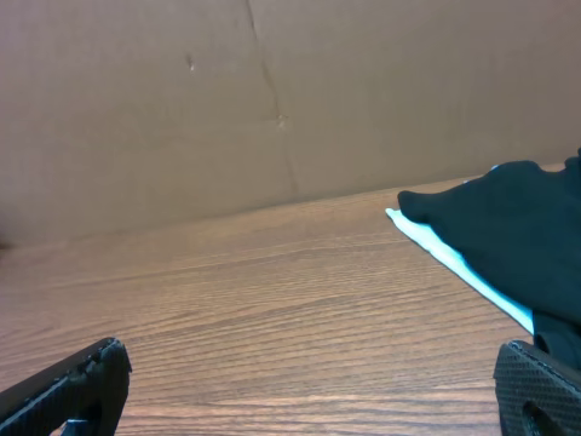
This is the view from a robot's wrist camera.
Q: The surface at (305, 105) is less than 1300 mm from camera, true?
A: Yes.
Q: Depth difference? the surface at (197, 69) vs. the surface at (324, 326). I need it in millimeters.
A: 190
Q: How far away from the viewer does the surface at (95, 34) sit? I need it in millimeters.
A: 550
Q: I need to know: is the surface at (222, 338) over 200 mm from the camera?
A: Yes.
Q: Checking: how far is the surface at (110, 211) from my camera right now? I need it in millimeters.
A: 702
